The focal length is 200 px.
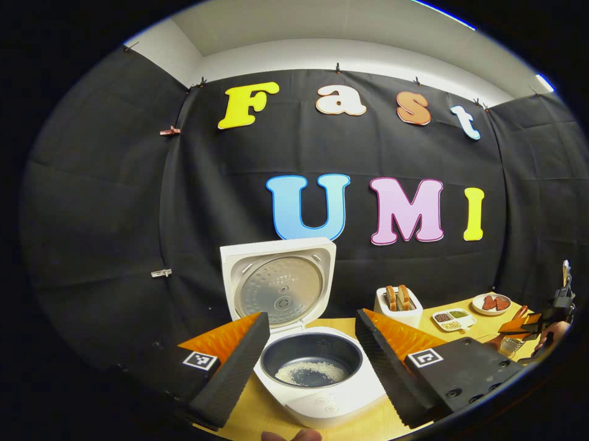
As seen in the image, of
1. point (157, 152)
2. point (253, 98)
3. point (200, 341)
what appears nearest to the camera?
point (200, 341)

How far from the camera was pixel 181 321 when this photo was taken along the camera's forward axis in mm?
719

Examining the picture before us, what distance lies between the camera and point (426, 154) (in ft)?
2.31

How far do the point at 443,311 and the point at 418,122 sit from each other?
988 millimetres

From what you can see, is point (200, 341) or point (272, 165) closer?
point (200, 341)

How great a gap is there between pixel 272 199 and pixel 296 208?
107 millimetres

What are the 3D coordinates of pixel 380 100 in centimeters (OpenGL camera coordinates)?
(40.8, 68.1, -72.9)

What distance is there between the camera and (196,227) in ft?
2.58

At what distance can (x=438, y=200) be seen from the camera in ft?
2.29

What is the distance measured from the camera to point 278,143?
772 millimetres

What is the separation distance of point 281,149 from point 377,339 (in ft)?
2.65

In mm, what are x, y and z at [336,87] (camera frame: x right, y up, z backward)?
(196, 760, -752)

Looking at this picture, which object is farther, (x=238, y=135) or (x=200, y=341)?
(x=238, y=135)

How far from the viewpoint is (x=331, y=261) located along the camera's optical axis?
1.356 ft

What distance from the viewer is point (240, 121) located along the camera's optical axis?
0.78 metres

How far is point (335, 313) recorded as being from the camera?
2.448ft

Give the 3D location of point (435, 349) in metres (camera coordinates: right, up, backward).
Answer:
(0.067, -0.071, -0.056)

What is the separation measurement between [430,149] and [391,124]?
22.7cm

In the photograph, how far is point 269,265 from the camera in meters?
0.35

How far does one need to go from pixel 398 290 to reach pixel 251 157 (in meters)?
0.80

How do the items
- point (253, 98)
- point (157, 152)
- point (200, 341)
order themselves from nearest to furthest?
point (200, 341) < point (157, 152) < point (253, 98)

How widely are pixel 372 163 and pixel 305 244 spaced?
1.882 ft
